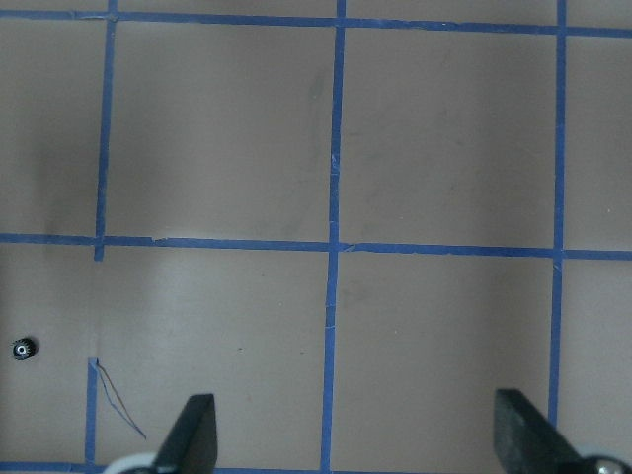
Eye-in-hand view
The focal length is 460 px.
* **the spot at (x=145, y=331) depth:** 481 mm.
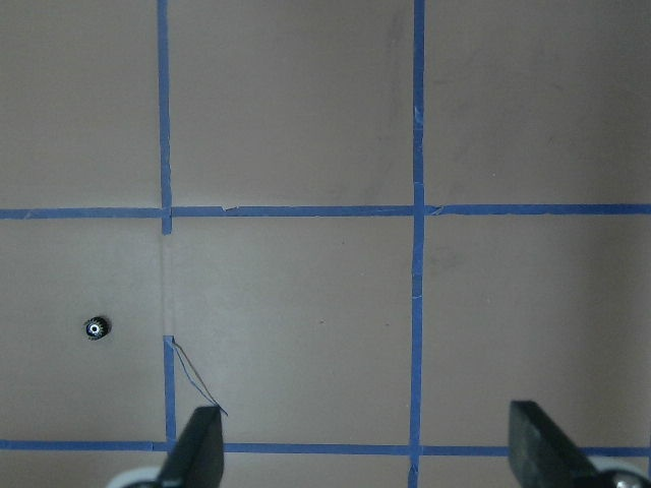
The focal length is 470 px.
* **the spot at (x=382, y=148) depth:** 453 mm.
